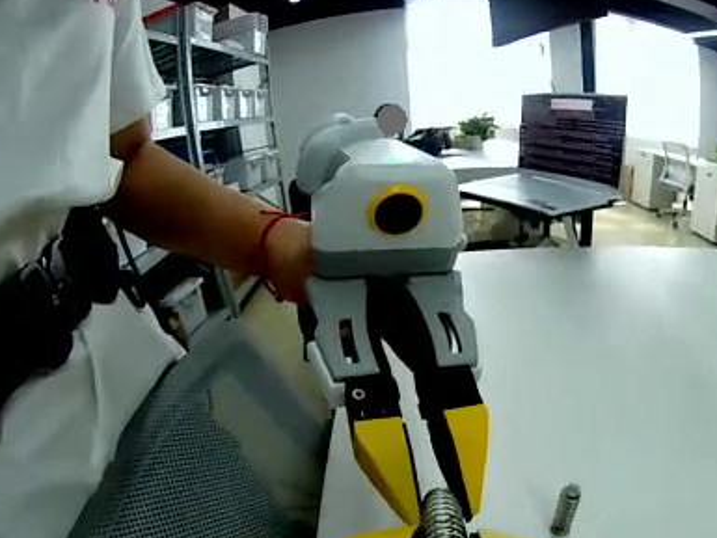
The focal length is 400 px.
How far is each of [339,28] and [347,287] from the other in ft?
14.484

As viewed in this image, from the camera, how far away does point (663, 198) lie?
10.993ft

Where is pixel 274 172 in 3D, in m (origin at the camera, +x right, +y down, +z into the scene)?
(-0.754, -0.865, 3.385)

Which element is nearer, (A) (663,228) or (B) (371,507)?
(B) (371,507)

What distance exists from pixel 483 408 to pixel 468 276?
54.6 cm

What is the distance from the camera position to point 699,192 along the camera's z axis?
8.955ft

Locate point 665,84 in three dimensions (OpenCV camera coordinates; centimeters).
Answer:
(335.3, -242.3, 324.9)

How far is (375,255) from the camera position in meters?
0.199

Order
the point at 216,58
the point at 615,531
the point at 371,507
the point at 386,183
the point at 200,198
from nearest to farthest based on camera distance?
the point at 386,183 < the point at 615,531 < the point at 371,507 < the point at 200,198 < the point at 216,58

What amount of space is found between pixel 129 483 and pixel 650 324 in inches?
25.24

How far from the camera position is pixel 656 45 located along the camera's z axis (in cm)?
312.3

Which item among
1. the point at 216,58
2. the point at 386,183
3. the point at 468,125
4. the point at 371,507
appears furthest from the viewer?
the point at 468,125

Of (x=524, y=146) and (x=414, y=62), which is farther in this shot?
(x=414, y=62)

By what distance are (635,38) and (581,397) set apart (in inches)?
193.92

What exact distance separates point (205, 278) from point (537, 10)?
6.443ft

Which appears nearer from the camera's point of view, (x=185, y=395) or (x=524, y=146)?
(x=185, y=395)

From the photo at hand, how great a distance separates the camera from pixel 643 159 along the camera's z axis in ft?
11.326

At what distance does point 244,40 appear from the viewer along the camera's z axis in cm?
249.8

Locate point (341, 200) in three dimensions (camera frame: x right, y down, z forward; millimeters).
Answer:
(-8, -32, 182)

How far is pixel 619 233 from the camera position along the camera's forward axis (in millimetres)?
2945

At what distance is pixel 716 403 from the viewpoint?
292 mm

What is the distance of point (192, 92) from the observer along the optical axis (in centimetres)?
181.1

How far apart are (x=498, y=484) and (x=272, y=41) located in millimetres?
4683
